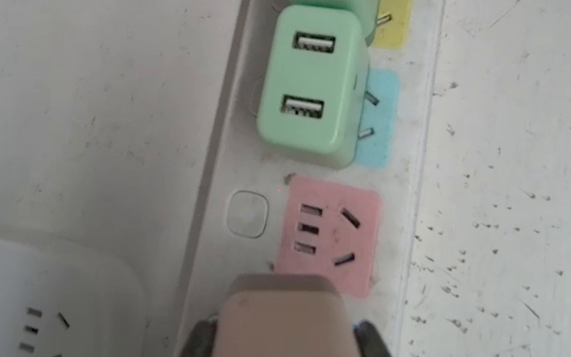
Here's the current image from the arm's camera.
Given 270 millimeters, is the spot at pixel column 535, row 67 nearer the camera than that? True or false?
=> True.
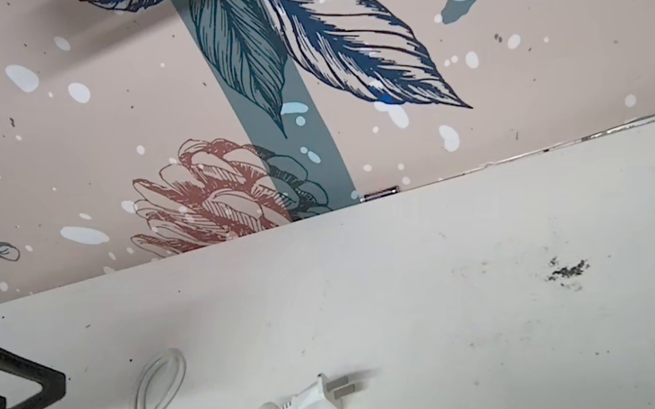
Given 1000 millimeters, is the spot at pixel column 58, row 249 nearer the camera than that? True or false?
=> True.
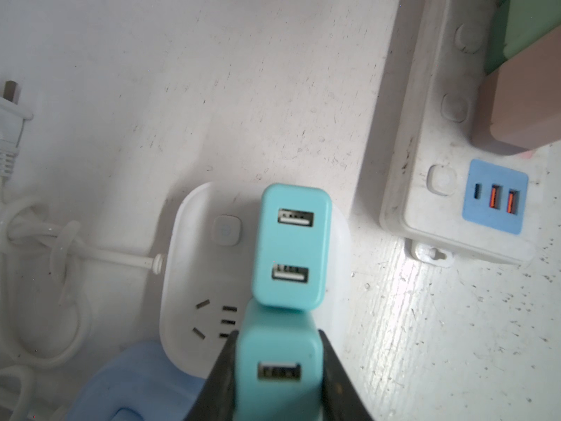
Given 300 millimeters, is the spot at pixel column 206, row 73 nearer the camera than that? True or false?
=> True.
